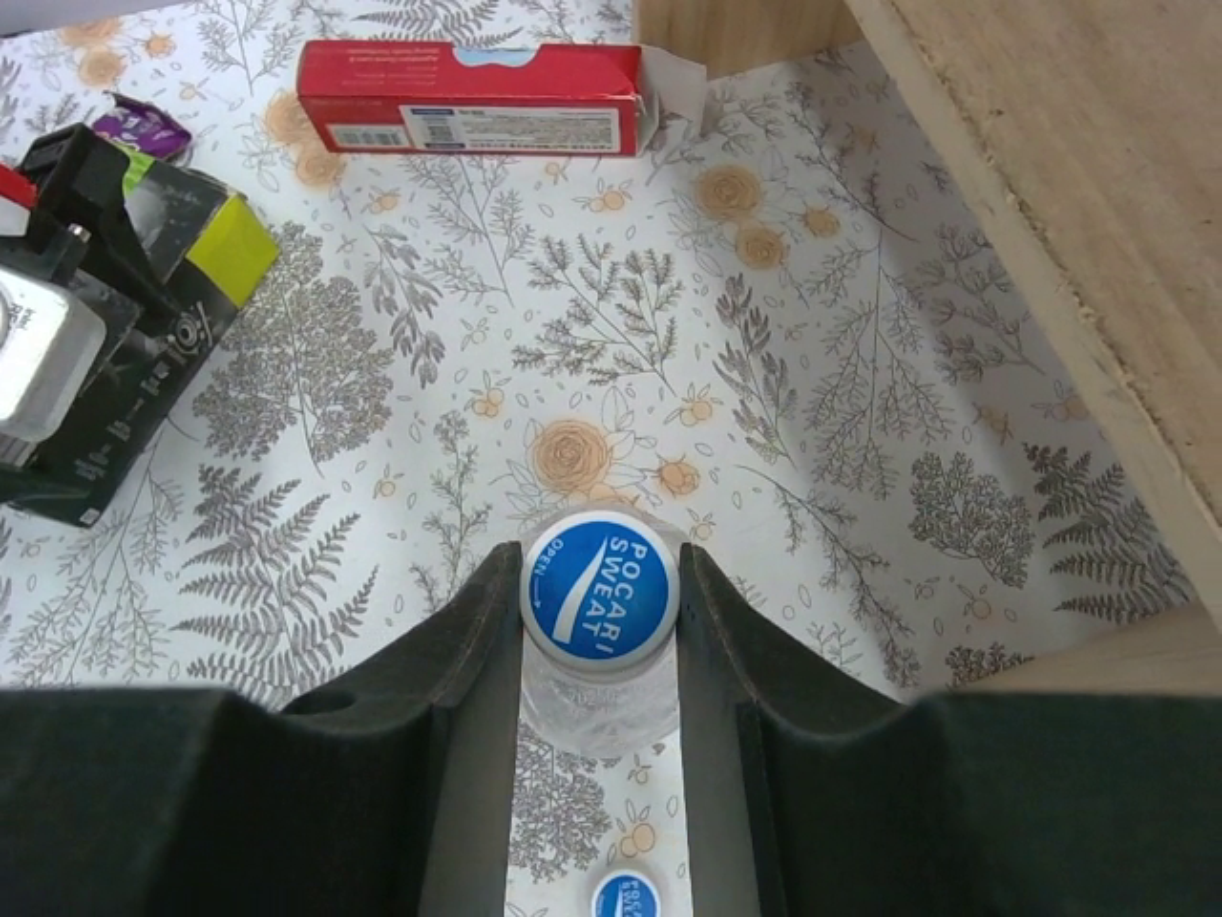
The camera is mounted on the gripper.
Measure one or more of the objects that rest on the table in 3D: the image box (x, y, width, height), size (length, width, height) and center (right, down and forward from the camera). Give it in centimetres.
red cardboard box: [298, 40, 361, 117]; [19.5, 4.0, 5.0]; [-7.2, -19.9, 42.6] cm

